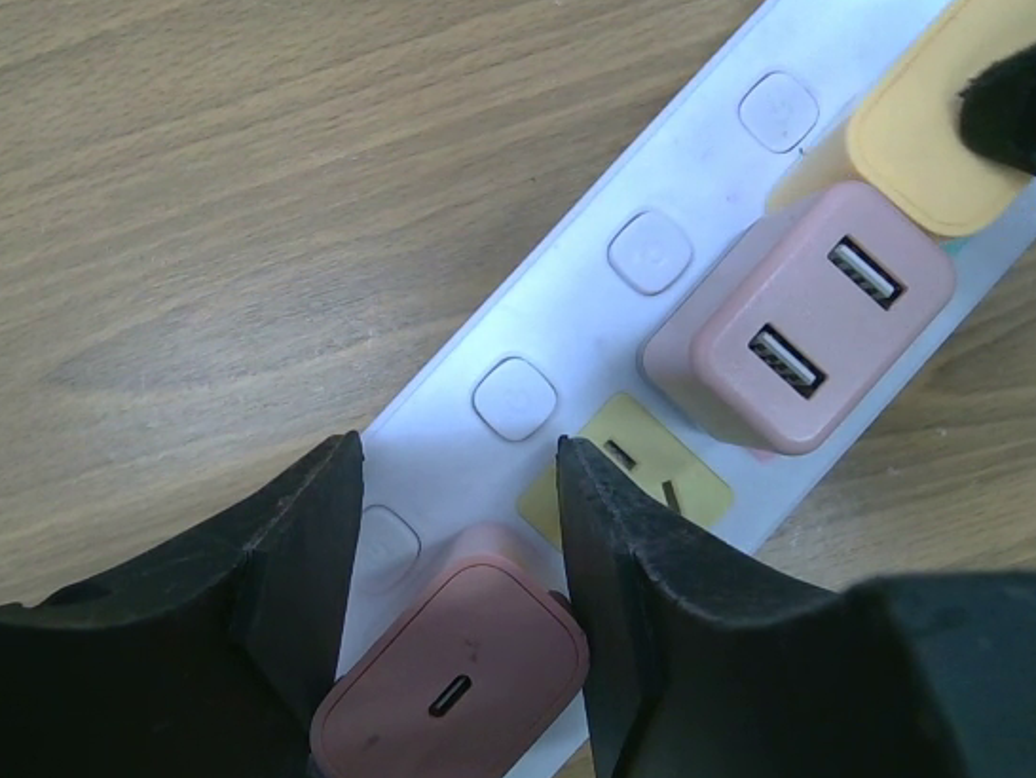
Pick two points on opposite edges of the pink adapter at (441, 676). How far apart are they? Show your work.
Actual size ≈ 2.6 cm
Edges: (387, 631), (527, 747)
Size in pixels = √((527 - 387)² + (747 - 631)²) = 182 px
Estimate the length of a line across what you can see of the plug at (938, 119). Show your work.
Actual size ≈ 2.6 cm
Edges: (890, 73), (1016, 194)
Size in pixels = √((1016 - 890)² + (194 - 73)²) = 175 px
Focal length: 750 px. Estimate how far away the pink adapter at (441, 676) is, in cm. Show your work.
Depth = focal length × actual size / size in pixels = 750 × 2.6 / 182 = 10.7 cm
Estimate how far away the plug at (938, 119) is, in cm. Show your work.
Depth = focal length × actual size / size in pixels = 750 × 2.6 / 175 = 11.1 cm
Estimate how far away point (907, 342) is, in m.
0.109
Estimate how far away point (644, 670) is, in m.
0.073
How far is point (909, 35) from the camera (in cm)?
15.7
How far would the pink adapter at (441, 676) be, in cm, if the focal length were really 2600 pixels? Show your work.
Depth = focal length × actual size / size in pixels = 2600 × 2.6 / 182 = 37.1 cm
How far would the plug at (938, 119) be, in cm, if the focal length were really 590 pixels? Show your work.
Depth = focal length × actual size / size in pixels = 590 × 2.6 / 175 = 8.8 cm
